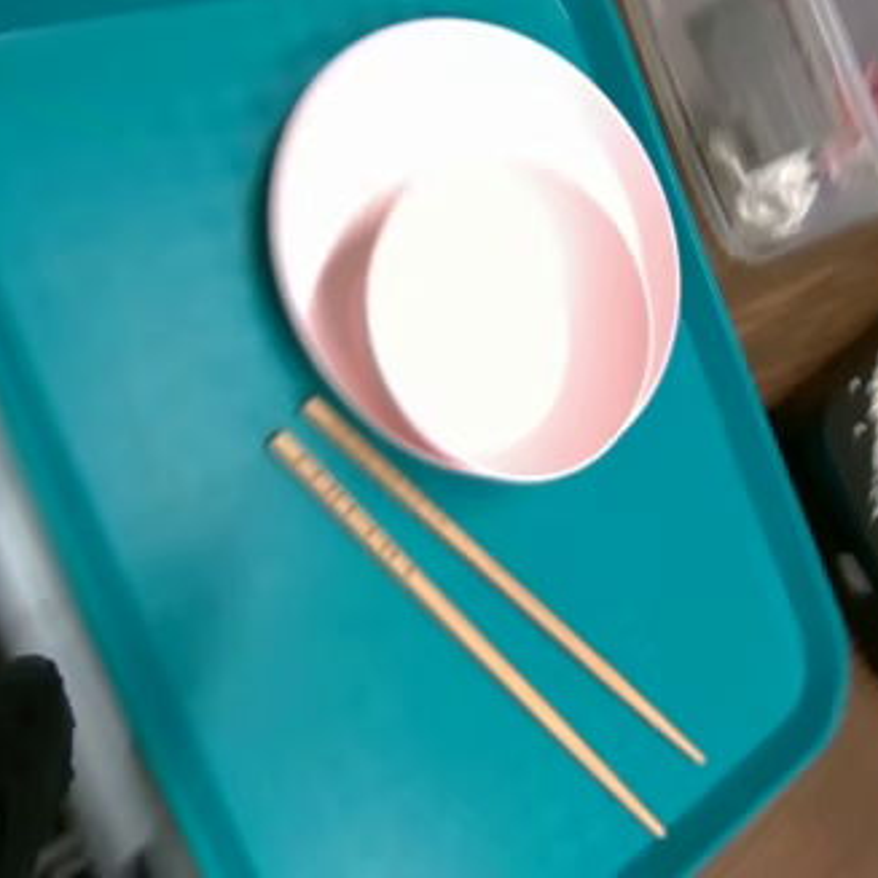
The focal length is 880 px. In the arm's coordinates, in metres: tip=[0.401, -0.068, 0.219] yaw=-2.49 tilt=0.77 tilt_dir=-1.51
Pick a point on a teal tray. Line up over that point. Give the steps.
Teal tray: pixel (92, 84)
Spot straight below the gripper: (165, 588)
Offset right in the image ~ -0.036 m
Offset up in the image ~ 0.169 m
Image right, in the arm's axes = (cos(yaw), sin(yaw)) = (cos(-2.49), sin(-2.49)) = (-0.795, -0.606)
Image up, in the arm's axes = (-sin(yaw), cos(yaw)) = (0.606, -0.795)
Move = offset right * image right + offset up * image up = -0.036 * (-0.795, -0.606) + 0.169 * (0.606, -0.795) = (0.131, -0.113) m
Goal = tip + move = (0.401, -0.068) + (0.131, -0.113) = (0.532, -0.181) m
Distance to move = sqrt(0.131**2 + (-0.113)**2) = 0.173 m
Lined up to begin with (within 0.02 m)? 0.173 >= 0.02, so no
